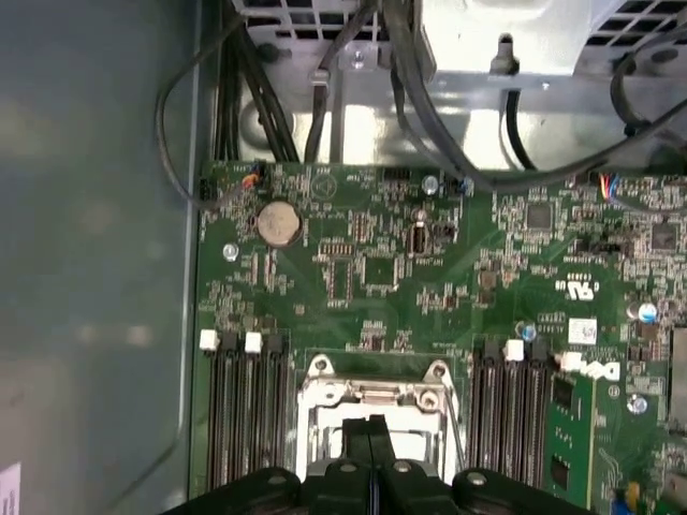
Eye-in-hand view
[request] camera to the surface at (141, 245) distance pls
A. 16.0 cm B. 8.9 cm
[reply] A
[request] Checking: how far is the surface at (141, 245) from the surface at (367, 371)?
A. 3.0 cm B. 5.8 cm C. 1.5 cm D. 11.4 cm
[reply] D
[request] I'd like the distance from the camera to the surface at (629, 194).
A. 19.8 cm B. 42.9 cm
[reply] A
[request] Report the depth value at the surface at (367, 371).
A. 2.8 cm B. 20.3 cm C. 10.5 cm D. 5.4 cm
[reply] B
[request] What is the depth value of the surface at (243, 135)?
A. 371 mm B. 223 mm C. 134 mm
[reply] B
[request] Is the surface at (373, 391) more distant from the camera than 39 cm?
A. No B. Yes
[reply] A
